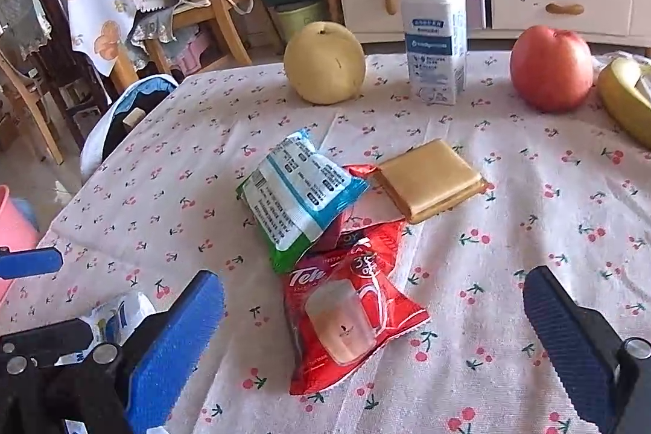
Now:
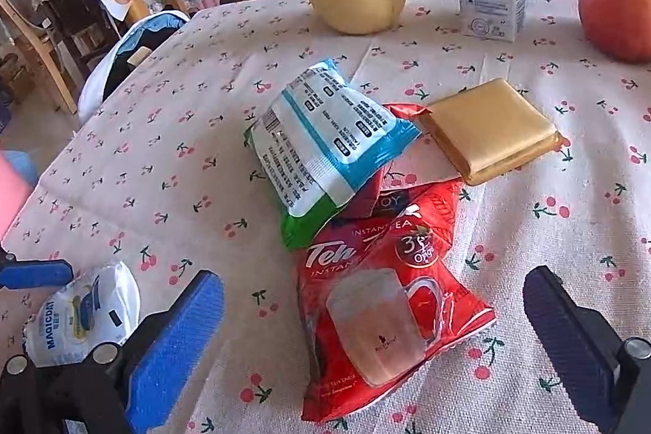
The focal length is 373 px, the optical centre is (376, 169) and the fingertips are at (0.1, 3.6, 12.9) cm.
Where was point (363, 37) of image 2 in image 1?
[330, 107]
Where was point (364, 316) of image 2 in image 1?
[330, 313]
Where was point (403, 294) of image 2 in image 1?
[356, 296]
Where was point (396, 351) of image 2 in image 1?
[355, 337]
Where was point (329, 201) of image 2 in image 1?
[305, 238]
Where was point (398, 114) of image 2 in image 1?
[354, 174]
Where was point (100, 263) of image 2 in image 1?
[120, 294]
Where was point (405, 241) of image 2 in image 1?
[356, 260]
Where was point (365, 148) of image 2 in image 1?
[329, 199]
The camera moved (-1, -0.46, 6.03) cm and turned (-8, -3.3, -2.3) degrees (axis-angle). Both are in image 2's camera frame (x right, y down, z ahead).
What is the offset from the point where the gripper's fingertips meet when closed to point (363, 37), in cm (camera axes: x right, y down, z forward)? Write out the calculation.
In image 1: (330, 107)
Lens distortion: too large to triangulate
Estimated depth ≈ 29.2 cm
Right of the camera ≈ -1.1 cm
Down from the camera ≈ -10.8 cm
From the fingertips = (right, down, depth) − fingertips = (-1.1, -10.8, 29.2) − (0.1, 3.6, 12.9) = (-1.2, -14.4, 16.3) cm
Between the fingers? no
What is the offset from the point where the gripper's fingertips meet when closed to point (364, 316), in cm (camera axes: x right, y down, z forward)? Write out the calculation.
In image 1: (330, 313)
Lens distortion: small
Without the rotation = (330, 313) rotated by (8, 3.3, 2.3) degrees = (349, 254)
Shift in y = 254 − 316 = -62 px
Pixels from centre = 254 − 169 = 85 px
Depth = (focal length × move down − pixels from centre × move ahead) ÷ shift = (373 × (-0.46) − 85 × 6.03) ÷ (-62) = (-171.58 − 512.55) ÷ (-62) = -684.13 ÷ (-62) = 11.0 cm
Right of the camera ≈ -0.4 cm
Down from the camera ≈ 4.6 cm
From the fingertips = (right, down, depth) − fingertips = (-0.4, 4.6, 11.0) − (0.1, 3.6, 12.9) = (-0.5, 1.0, -1.9) cm
Between the fingers? yes
